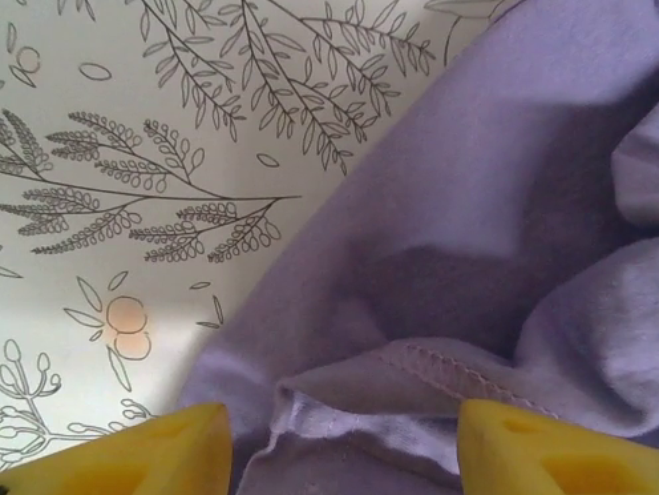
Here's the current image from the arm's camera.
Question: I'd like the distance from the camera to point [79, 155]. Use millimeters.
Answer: 129

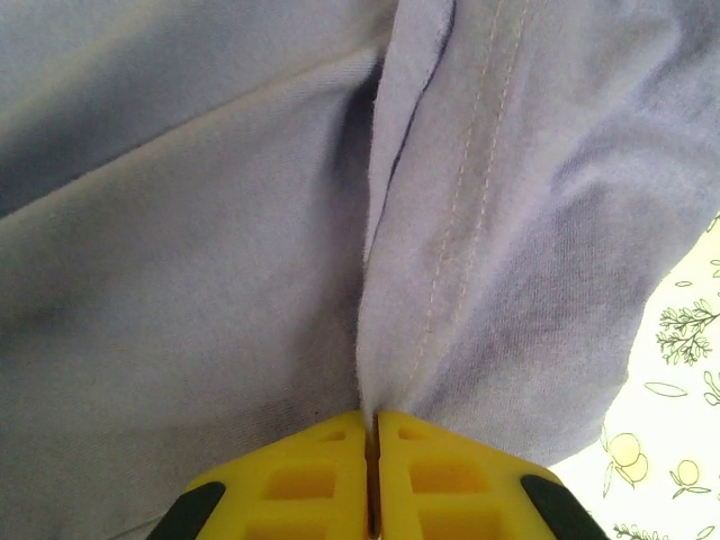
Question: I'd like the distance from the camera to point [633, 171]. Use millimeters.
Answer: 129

